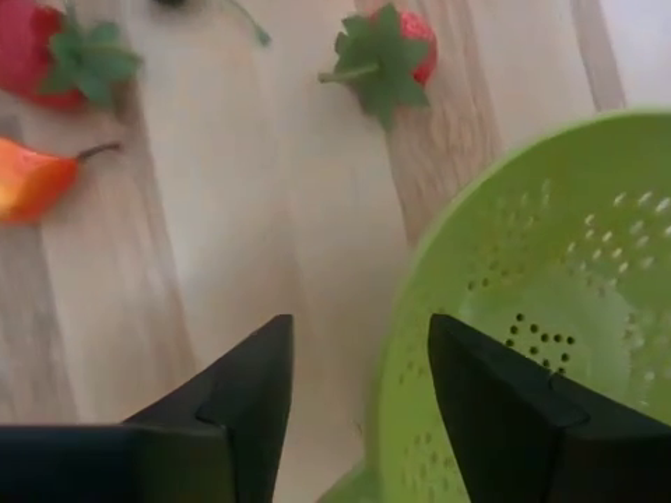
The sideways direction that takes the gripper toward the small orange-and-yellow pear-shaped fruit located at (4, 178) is left.
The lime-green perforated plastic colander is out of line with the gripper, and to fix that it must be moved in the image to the left.
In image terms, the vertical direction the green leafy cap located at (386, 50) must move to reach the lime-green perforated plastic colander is down.
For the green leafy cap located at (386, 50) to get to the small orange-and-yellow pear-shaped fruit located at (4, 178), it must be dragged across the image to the left.
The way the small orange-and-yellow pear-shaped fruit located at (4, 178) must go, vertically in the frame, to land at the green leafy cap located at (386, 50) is up.
